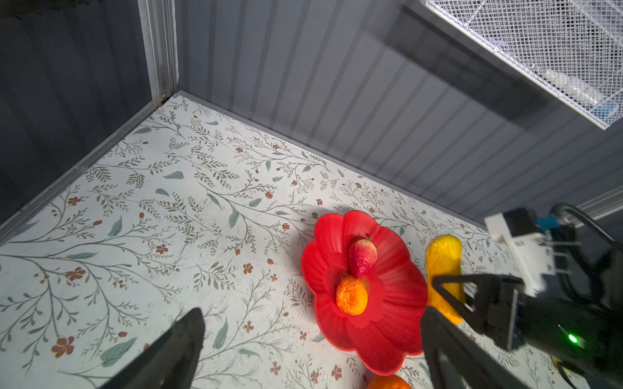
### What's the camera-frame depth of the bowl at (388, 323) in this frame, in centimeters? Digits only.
38.9

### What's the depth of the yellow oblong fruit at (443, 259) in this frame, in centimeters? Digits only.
32.0

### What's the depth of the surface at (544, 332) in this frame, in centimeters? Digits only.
22.0

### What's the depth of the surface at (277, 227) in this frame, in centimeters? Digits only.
42.1

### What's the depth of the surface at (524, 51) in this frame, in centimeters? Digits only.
33.1

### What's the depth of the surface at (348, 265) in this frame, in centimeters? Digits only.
43.0

